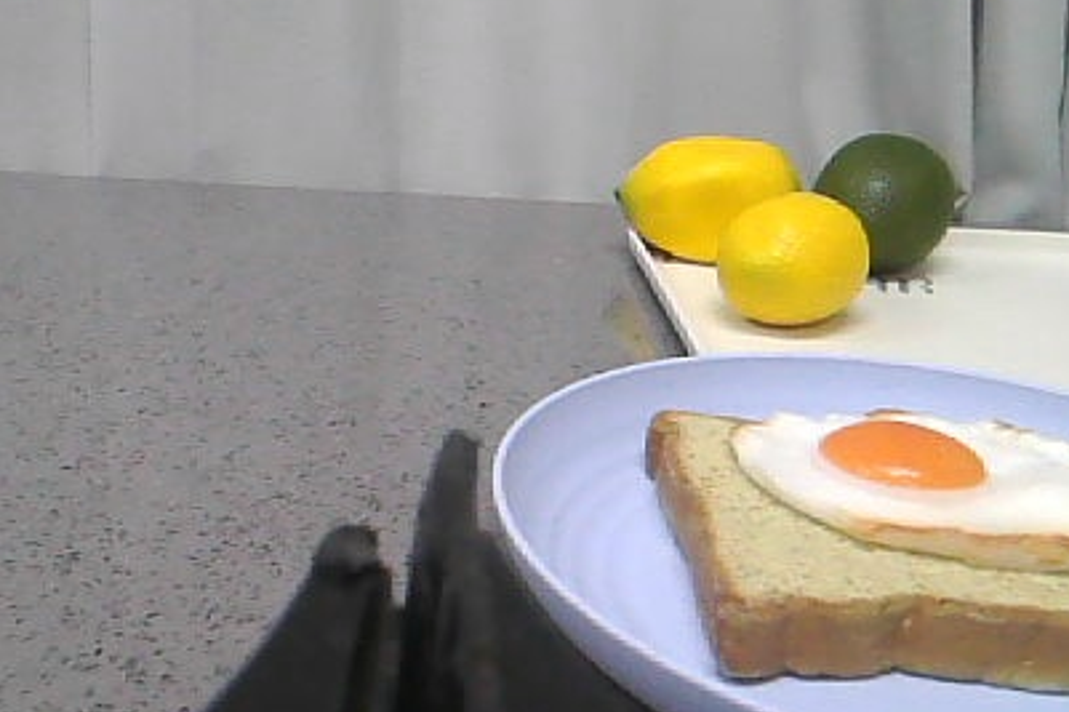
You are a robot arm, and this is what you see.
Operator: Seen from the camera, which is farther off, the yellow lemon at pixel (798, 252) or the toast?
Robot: Farther: the yellow lemon
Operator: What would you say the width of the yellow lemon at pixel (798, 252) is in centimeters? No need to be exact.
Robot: About 6 cm, judging by the image.
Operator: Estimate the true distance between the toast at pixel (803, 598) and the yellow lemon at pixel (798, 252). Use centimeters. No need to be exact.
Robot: approx 27 cm
